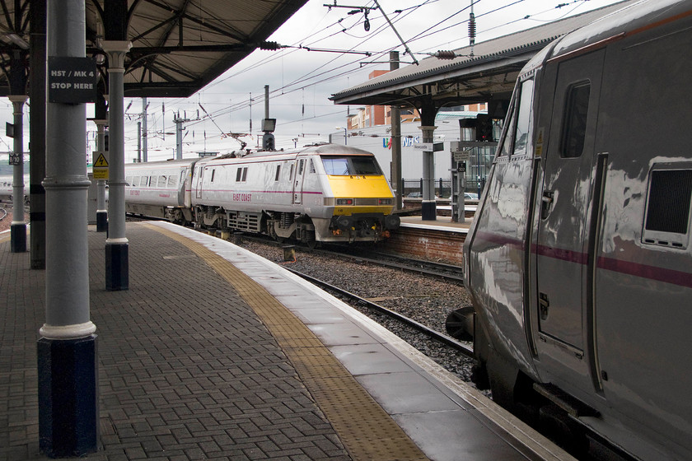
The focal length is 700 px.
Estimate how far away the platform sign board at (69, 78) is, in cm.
429.7
